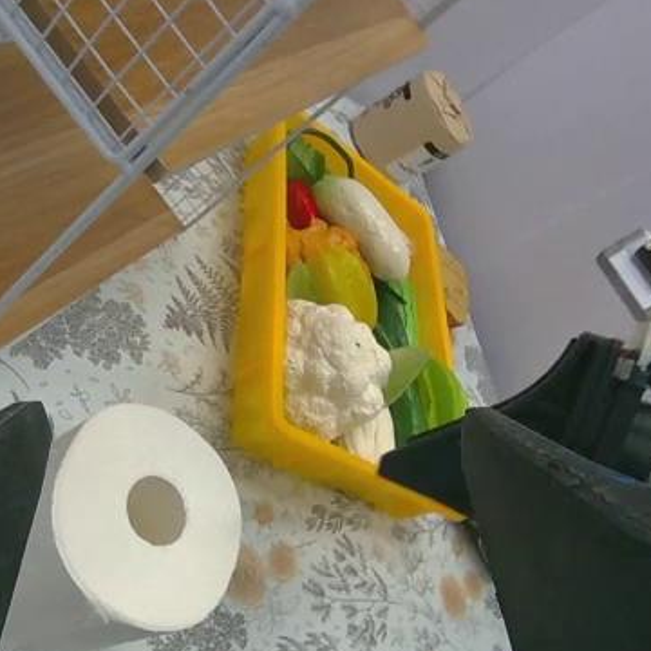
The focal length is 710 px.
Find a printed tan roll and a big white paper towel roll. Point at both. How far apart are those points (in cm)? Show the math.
Printed tan roll: pixel (415, 127), depth: about 86.1 cm
Big white paper towel roll: pixel (134, 539), depth: about 32.8 cm
Offset across the image: about 42.8 cm
Depth offset = 86.1 - 32.8 = 53.3 cm
Total distance = sqrt(offset across the image^2 + depth offset^2) = sqrt(42.8^2 + 53.3^2) = 68.4 cm
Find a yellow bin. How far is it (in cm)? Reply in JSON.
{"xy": [263, 431], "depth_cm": 50.5}
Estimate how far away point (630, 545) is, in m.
0.083
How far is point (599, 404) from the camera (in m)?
0.313
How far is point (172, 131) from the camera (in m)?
0.205
